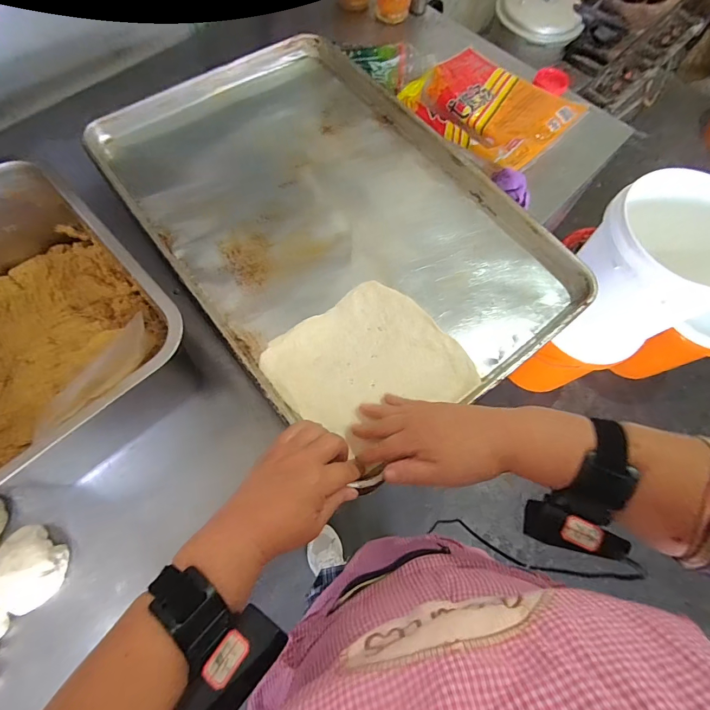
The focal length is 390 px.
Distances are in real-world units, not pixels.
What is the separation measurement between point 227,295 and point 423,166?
33.8 cm

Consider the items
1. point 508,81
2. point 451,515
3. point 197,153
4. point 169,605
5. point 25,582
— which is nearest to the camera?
point 169,605

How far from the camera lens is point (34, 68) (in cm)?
73.3

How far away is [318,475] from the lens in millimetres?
345

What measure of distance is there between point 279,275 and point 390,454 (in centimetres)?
26.7

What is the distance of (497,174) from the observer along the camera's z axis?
0.619 metres

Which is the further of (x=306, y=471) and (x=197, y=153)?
(x=197, y=153)

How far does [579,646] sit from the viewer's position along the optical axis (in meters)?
0.194

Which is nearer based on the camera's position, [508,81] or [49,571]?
[49,571]

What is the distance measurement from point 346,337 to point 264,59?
1.619 ft

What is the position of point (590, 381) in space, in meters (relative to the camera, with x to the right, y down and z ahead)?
(0.847, 0.095, 1.408)

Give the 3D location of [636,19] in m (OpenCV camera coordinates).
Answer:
(1.088, -1.298, 1.515)

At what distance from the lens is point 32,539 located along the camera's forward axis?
426 mm

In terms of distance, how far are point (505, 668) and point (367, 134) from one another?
62.0cm

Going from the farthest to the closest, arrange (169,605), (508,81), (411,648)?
(508,81)
(169,605)
(411,648)

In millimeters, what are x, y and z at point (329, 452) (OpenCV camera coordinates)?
(-23, 89, 358)

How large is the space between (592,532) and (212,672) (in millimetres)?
282

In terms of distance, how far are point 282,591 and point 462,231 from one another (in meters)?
1.074

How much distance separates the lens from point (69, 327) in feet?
1.616

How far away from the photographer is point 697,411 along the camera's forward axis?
1450mm

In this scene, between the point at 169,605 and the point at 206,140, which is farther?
the point at 206,140

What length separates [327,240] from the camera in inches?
20.19

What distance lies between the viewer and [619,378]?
1393mm
